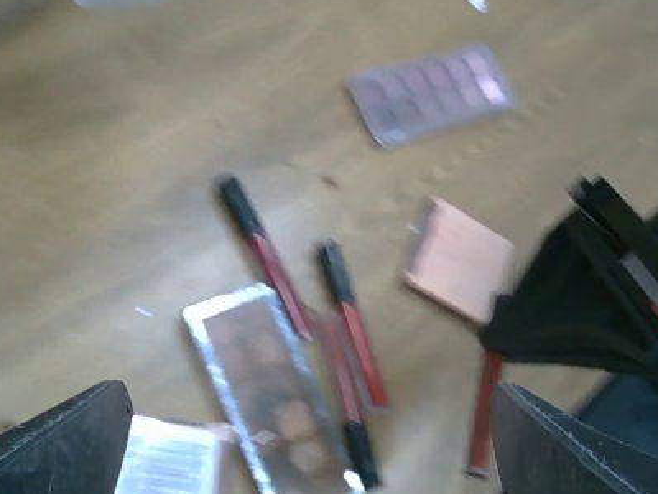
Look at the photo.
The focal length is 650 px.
(1) Tell me whether the spot at 472,91 is closer to the camera than the spot at 402,417.
(A) Yes
(B) No
Solution: B
(2) What's the as-the-crow-flies distance from the spot at 369,463 to the spot at 472,91?
(A) 18.5 cm
(B) 28.2 cm
(C) 43.2 cm
(D) 12.1 cm
Solution: B
(3) What distance separates the spot at 369,463 from the camera?
(A) 66.0 cm
(B) 34.9 cm
(C) 124.9 cm
Solution: B
(4) Depth check: is the spot at 624,483 in front of the spot at 517,484 from the camera's point of view?
(A) No
(B) Yes
Solution: B
